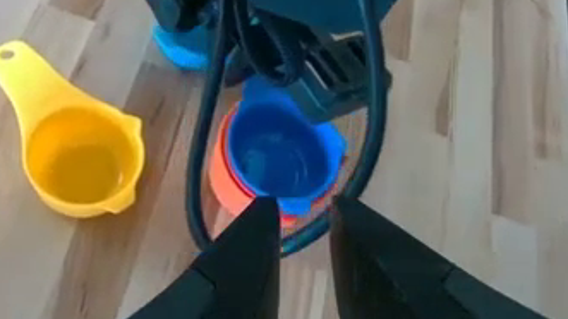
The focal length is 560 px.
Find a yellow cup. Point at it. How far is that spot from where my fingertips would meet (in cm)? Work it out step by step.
Where the fingertips would meet: at (310, 224), depth ≈ 11.0 cm
Yellow cup: at (81, 141), depth ≈ 38.0 cm
Forward = object depth - fingertip depth = 38.0 - 11.0 = 27.0 cm
Right of the fingertips ≈ -13.2 cm
Down from the fingertips ≈ -0.9 cm
Total distance = √(forward² + right² + down²) = √(27.0² + (-13.2)² + (-0.9)²) = 30.1 cm
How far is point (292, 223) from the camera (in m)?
0.354
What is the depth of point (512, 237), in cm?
45.9
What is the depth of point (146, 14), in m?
0.451
